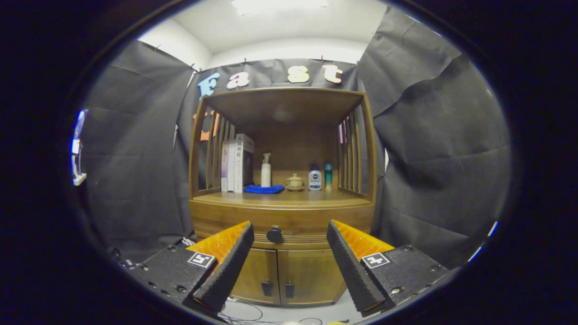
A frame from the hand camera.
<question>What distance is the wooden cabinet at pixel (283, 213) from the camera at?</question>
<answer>That's 36.2 centimetres.</answer>
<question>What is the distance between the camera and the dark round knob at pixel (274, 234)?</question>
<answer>The camera is 30.7 centimetres from the dark round knob at pixel (274, 234).</answer>
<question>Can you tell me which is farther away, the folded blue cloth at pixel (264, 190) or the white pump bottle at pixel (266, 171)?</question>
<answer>Probably the white pump bottle.</answer>
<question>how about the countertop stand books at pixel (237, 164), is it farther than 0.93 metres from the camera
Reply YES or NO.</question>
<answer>NO</answer>
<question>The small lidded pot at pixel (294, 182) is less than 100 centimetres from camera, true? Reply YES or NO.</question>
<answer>YES</answer>
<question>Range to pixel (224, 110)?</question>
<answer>About 53.5 centimetres.</answer>
